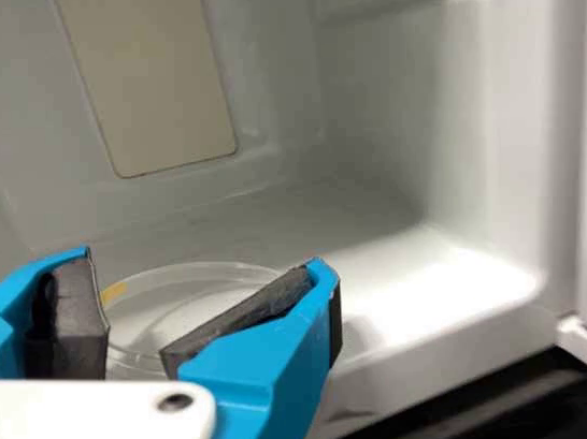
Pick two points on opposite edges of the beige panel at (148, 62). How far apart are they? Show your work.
Physical size ≈ 10.6 cm
Edge pixels: (80, 78), (213, 47)
Size in pixels = √((213 − 80)² + (78 − 47)²) = 137 px
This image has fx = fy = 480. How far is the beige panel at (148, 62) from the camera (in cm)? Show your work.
Depth = focal length × physical size ÷ size in pixels = 480 × 10.6 ÷ 137 = 37.1 cm
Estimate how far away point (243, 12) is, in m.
0.400
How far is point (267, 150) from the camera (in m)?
0.444
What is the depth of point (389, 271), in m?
0.280
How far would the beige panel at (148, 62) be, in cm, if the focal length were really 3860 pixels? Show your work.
Depth = focal length × physical size ÷ size in pixels = 3860 × 10.6 ÷ 137 = 298.7 cm
